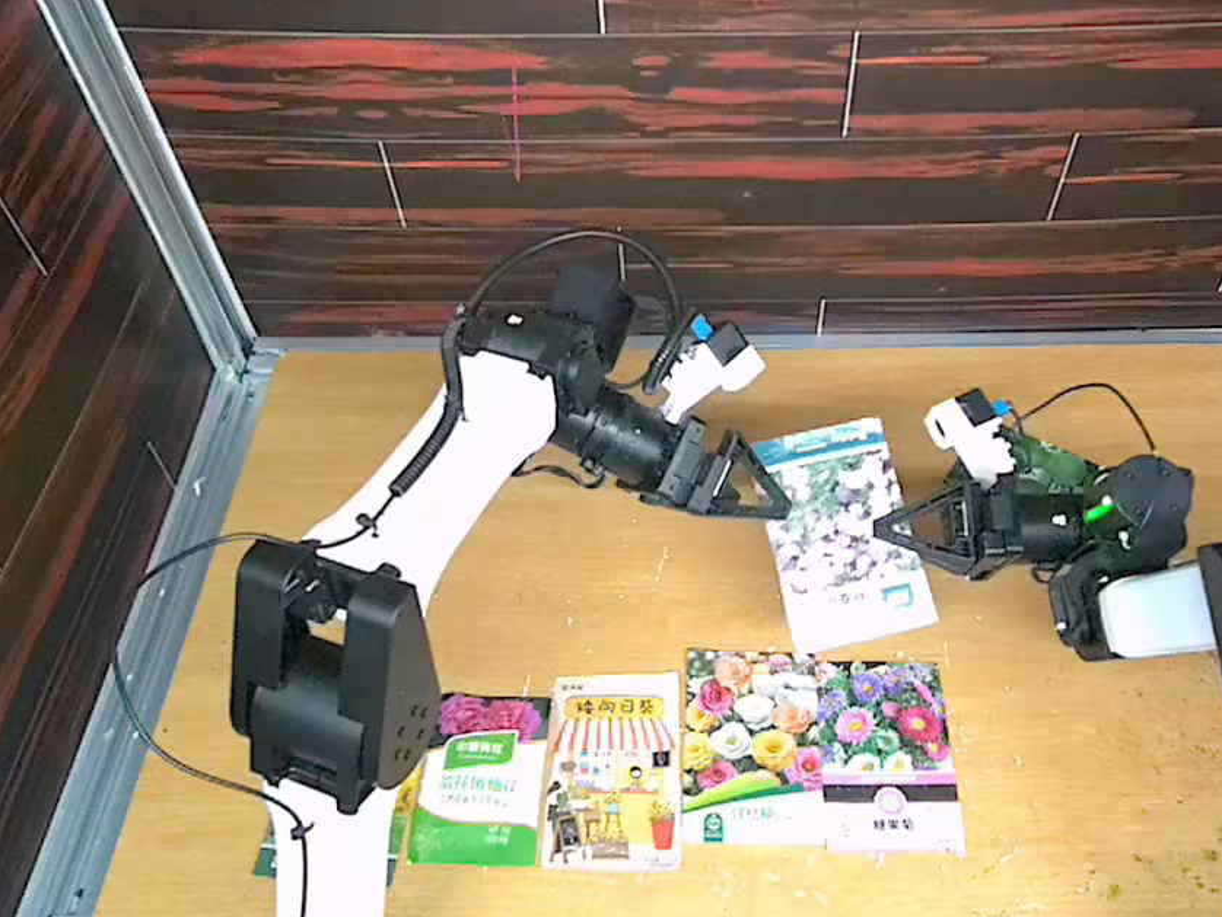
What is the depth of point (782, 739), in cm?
92.4
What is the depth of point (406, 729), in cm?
56.0
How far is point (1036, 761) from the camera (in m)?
0.92
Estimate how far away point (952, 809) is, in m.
0.89
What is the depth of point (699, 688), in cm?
95.3
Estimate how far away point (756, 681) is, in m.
0.96
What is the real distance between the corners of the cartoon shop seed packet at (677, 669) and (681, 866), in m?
0.17
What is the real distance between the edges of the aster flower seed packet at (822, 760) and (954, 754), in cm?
11.4
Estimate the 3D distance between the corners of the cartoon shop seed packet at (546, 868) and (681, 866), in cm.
11.0
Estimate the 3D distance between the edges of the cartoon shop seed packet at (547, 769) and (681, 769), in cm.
11.4
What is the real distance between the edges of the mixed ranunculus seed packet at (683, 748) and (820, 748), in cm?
11.8
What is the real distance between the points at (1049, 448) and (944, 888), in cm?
47.7
